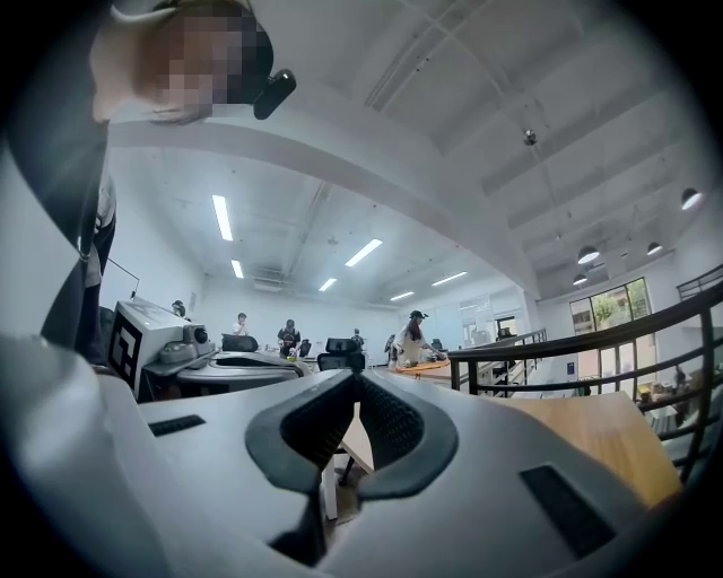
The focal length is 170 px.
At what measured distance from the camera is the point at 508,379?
5.242ft

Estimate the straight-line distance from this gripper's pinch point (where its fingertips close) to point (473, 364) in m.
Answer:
1.241

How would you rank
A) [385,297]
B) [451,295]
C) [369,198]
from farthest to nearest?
[385,297] → [451,295] → [369,198]

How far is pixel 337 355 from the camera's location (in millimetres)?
1777

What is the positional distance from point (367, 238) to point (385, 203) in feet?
10.266

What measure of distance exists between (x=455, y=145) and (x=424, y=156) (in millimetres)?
832

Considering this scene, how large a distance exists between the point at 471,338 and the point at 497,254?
3.795 meters

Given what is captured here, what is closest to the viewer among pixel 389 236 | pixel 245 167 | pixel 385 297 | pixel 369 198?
pixel 369 198

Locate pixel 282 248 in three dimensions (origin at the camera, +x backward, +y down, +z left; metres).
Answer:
(-4.460, -1.068, 2.206)

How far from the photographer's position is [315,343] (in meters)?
6.158

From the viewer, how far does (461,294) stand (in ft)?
18.368

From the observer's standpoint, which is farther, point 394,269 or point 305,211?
point 394,269

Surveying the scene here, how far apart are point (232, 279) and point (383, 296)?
19.464ft

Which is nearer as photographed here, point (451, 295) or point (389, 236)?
point (389, 236)

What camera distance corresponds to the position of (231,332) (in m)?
5.013

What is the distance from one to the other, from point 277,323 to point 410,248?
525.7cm

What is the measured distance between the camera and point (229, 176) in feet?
7.068

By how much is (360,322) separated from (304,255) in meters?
3.586

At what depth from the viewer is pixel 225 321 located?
503.3 cm

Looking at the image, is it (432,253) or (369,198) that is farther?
(432,253)

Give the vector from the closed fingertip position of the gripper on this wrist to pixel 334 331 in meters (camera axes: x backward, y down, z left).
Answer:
(-6.461, 1.686, 1.068)

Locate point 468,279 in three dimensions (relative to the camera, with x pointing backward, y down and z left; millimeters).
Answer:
(-5554, -280, -3786)

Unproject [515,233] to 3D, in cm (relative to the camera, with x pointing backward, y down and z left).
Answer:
(-374.4, -152.3, -430.9)

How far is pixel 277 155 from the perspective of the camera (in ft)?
2.905

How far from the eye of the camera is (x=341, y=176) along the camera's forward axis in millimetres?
1095

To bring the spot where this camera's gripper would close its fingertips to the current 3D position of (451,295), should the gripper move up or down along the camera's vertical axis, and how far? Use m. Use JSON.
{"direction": "down", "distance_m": 0.240}

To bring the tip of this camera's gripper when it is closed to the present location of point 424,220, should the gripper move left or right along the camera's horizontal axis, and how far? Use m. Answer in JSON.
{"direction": "right", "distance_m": 0.608}
